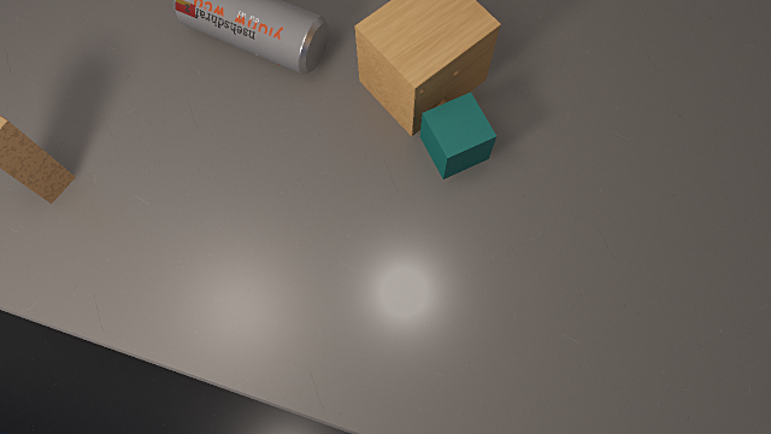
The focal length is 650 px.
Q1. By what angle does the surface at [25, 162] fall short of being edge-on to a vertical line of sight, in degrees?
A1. 0

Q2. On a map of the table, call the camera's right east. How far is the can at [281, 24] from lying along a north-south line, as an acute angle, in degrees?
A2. 64

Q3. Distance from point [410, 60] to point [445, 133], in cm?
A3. 6.5

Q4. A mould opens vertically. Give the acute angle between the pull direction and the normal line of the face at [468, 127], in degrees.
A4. 0

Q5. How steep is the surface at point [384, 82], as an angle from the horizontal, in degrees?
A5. 90

